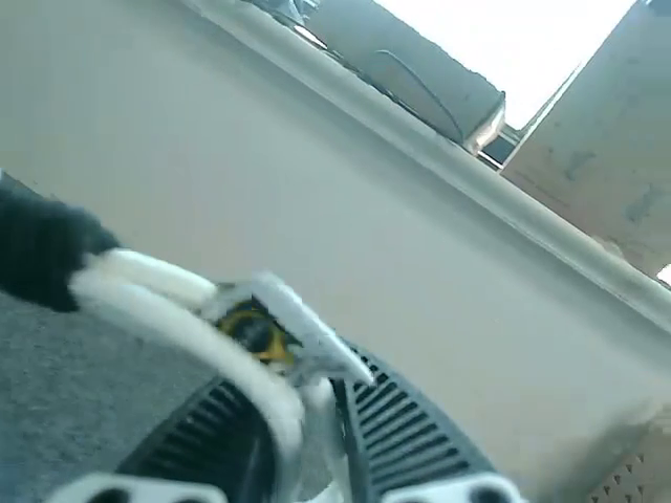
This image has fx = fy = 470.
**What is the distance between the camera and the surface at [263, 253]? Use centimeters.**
49.5 centimeters

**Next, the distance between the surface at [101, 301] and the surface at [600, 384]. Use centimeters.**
55.8 centimeters

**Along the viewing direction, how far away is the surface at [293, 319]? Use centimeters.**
11.0 centimeters

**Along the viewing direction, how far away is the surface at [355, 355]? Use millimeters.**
107 millimeters

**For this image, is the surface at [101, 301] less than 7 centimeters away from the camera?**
No

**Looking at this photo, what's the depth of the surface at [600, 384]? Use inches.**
20.7 inches

